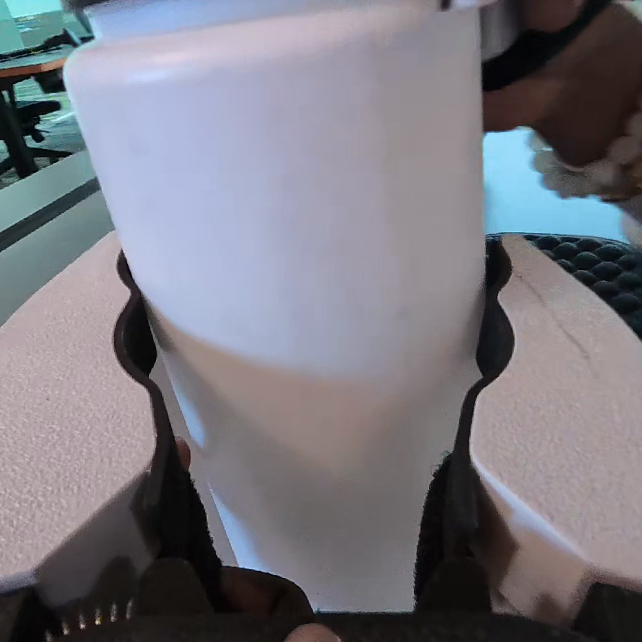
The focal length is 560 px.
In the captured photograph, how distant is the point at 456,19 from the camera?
0.076m

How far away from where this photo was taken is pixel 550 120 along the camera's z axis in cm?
20.1

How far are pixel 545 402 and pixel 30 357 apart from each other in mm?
79

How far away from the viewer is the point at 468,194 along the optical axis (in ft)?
0.302

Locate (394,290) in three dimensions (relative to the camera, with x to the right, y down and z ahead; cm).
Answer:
(1.2, -0.6, 8.9)

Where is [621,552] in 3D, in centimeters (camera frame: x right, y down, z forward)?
(3.3, 2.5, 6.4)

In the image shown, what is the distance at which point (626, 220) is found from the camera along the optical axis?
11.18 inches

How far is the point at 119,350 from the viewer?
0.091 metres

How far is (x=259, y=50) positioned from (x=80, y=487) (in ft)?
0.192

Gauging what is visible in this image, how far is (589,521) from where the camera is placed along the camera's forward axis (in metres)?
0.067

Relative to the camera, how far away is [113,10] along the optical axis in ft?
0.241

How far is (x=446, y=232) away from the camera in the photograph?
90 mm
